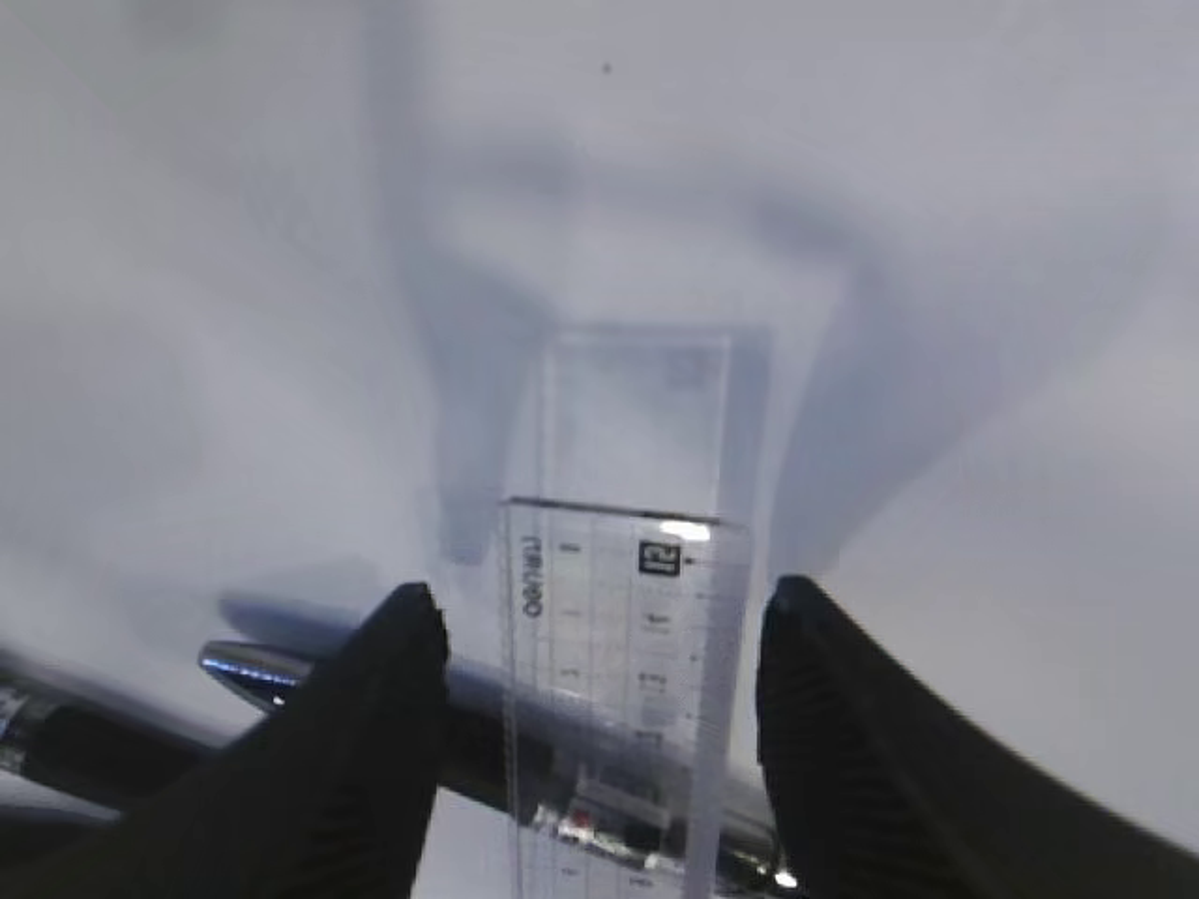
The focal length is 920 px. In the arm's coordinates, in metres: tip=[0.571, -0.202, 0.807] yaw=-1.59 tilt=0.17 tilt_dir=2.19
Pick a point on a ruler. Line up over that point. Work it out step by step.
Ruler: at (617, 639)
Spot straight below the gripper: (594, 606)
Gap right in the image ≈ 0.004 m
Gap up in the image ≈ 0.001 m
Image right, in the arm's axes = (cos(yaw), sin(yaw)) = (cos(-1.59), sin(-1.59)) = (-0.019, -1.000)
Image up, in the arm's axes = (-sin(yaw), cos(yaw)) = (1.000, -0.019)
Move = gap right * image right + gap up * image up = 0.004 * (-0.019, -1.000) + 0.001 * (1.000, -0.019) = (0.001, -0.004) m
Target = tip + move = (0.571, -0.202) + (0.001, -0.004) = (0.572, -0.206) m
Distance to move = sqrt(0.001^2 + (-0.004)^2) = 0.004 m
Lined up before moving (within 0.02 m)? 0.004 < 0.02, so yes
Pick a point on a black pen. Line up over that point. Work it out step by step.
Black pen: at (480, 753)
Spot straight below the gripper: (594, 606)
Gap right in the image ≈ -0.016 m
Gap up in the image ≈ -0.029 m
Image right, in the arm's axes = (cos(yaw), sin(yaw)) = (cos(-1.59), sin(-1.59)) = (-0.019, -1.000)
Image up, in the arm's axes = (-sin(yaw), cos(yaw)) = (1.000, -0.019)
Move = gap right * image right + gap up * image up = -0.016 * (-0.019, -1.000) + (-0.029) * (1.000, -0.019) = (-0.029, 0.017) m
Target = tip + move = (0.571, -0.202) + (-0.029, 0.017) = (0.542, -0.185) m
Distance to move = sqrt((-0.029)^2 + 0.017^2) = 0.034 m
Lined up before moving (within 0.02 m)? 0.034 >= 0.02, so no
